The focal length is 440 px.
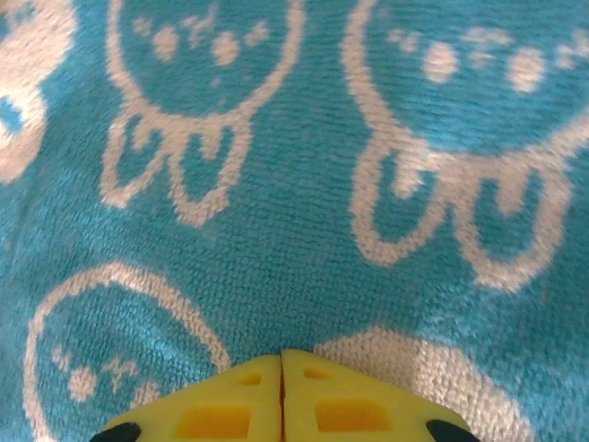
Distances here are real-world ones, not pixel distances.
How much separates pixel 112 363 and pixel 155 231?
32 millimetres

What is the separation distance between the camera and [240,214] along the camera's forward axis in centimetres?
9.5

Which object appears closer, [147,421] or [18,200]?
[147,421]

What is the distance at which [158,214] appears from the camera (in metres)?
0.101

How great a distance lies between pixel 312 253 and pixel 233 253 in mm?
17

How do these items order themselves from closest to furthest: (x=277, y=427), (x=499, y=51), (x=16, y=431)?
(x=277, y=427)
(x=499, y=51)
(x=16, y=431)

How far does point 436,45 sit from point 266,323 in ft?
0.219

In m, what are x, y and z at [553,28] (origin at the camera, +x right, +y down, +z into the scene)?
(0.049, -0.037, 0.084)

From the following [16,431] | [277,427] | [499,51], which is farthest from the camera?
[16,431]

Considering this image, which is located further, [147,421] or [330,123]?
[330,123]

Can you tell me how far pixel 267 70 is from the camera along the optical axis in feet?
0.322

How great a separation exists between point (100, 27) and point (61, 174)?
3.9cm

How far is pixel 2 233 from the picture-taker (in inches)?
4.51

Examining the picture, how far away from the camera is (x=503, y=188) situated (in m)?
0.084

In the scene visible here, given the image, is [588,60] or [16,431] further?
[16,431]

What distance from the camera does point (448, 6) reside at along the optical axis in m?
0.089

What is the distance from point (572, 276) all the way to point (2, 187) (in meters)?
0.136

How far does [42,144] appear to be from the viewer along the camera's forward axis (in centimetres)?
11.3

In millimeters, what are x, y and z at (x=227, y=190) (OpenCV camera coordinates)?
(-15, -7, 97)

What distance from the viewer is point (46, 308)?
0.341 feet

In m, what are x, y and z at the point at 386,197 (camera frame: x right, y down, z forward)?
(0.018, -0.005, 0.089)

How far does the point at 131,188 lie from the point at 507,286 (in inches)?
3.27

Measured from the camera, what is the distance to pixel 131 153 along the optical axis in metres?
0.105
